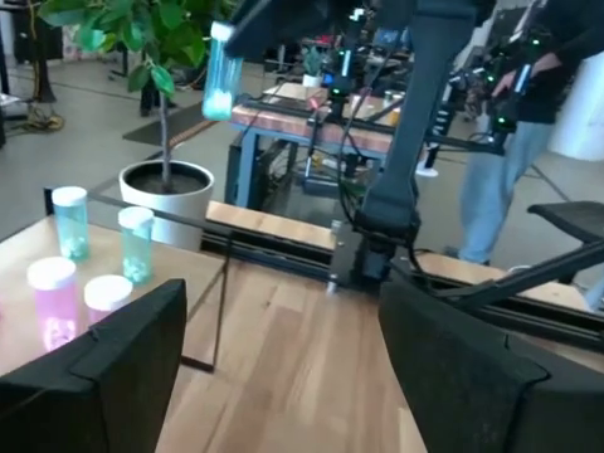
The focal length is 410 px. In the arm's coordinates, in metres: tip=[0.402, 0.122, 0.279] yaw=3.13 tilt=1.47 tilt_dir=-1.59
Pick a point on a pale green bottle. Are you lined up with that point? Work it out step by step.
Pale green bottle: at (218, 78)
Going straight down, the gripper lands: below the image
Gap right in the image: about -0.043 m
Gap up in the image: about 0.244 m
Image right, in the arm's axes = (cos(yaw), sin(yaw)) = (cos(3.13), sin(3.13)) = (-1.000, 0.012)
Image up, in the arm's axes = (-sin(yaw), cos(yaw)) = (-0.012, -1.000)
Move = gap right * image right + gap up * image up = -0.043 * (-1.000, 0.012) + 0.244 * (-0.012, -1.000) = (0.040, -0.245) m
Goal = tip + move = (0.402, 0.122) + (0.040, -0.245) = (0.442, -0.123) m
Length of the move = sqrt(0.040^2 + (-0.245)^2) = 0.248 m
Lined up (within 0.02 m)? 0.248 >= 0.02, so no
